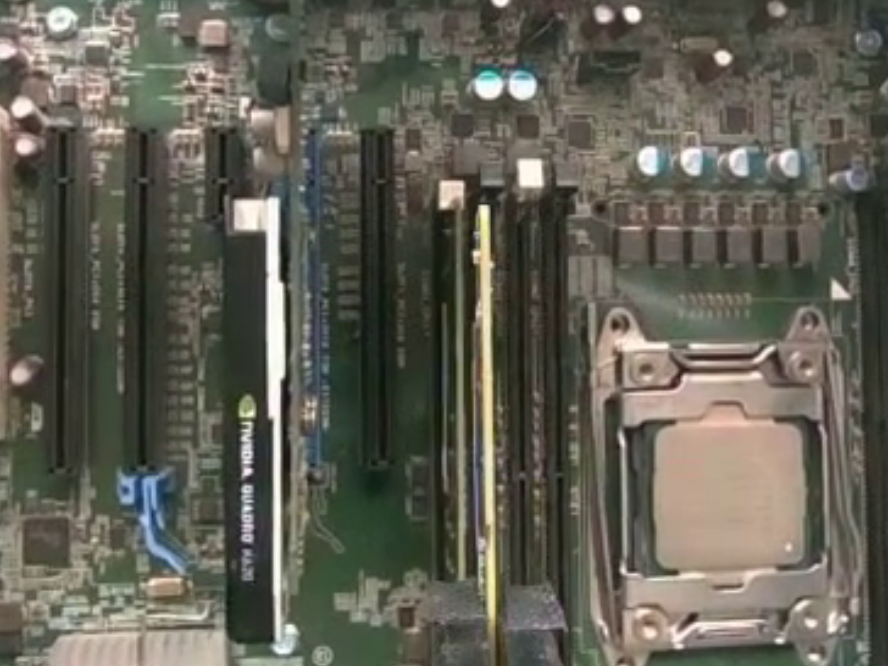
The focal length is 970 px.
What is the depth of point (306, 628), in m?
0.258
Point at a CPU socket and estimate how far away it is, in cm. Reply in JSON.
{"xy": [728, 501], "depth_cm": 26.5}
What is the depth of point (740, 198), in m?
0.277
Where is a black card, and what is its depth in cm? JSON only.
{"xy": [254, 418], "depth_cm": 19.0}
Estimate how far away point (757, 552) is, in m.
0.265
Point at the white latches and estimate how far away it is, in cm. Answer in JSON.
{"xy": [530, 179], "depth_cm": 25.1}
